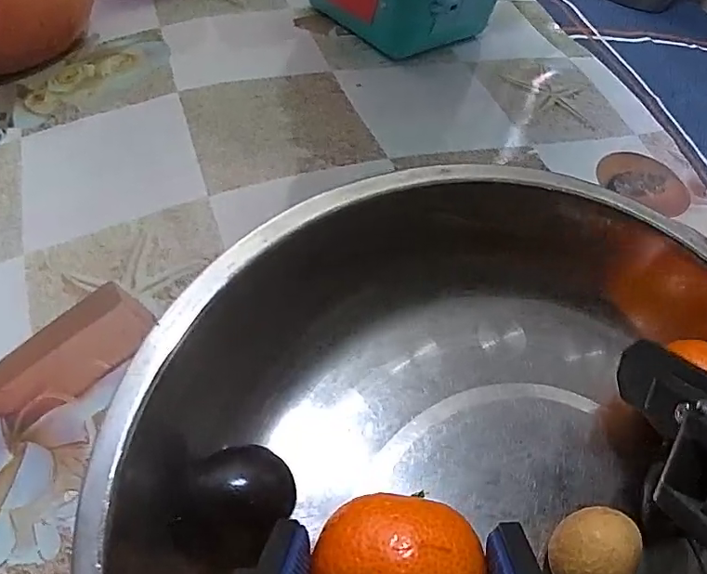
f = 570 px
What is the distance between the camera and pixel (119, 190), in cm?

18.7

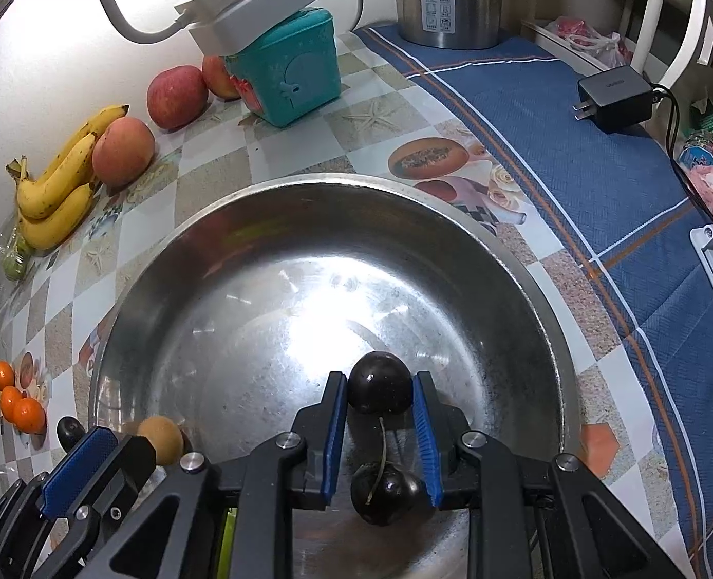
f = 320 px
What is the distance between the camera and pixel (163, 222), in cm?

20.6

